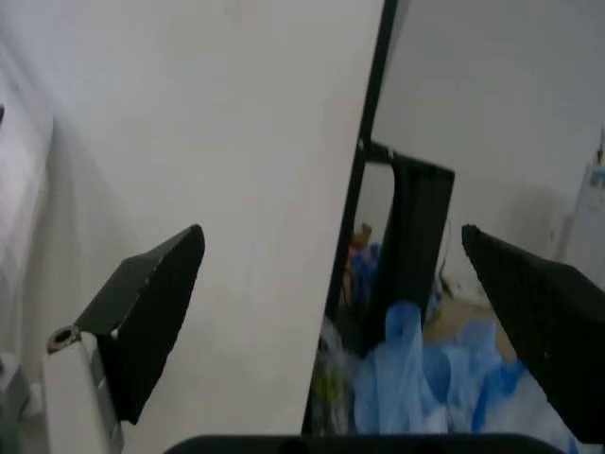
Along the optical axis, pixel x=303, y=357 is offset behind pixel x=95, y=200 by 9.8 centimeters.
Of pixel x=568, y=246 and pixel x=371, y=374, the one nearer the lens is pixel x=371, y=374.
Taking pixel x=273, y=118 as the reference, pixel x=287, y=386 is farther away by 6.9 centimeters.
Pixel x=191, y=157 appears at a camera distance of 40.4 centimeters.
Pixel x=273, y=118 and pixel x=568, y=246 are 287.5 centimeters apart.
